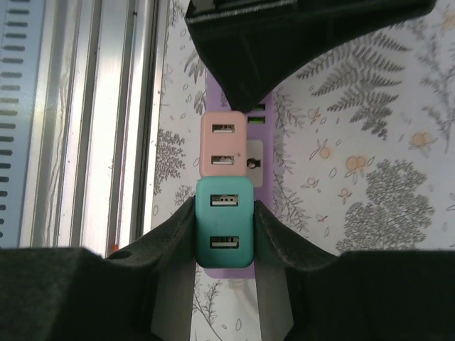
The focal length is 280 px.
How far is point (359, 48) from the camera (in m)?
0.238
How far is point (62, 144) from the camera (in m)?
0.230
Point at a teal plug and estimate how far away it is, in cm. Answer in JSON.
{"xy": [224, 230], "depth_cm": 11.8}
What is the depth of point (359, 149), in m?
0.230
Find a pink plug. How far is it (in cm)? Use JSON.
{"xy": [224, 144], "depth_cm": 15.3}
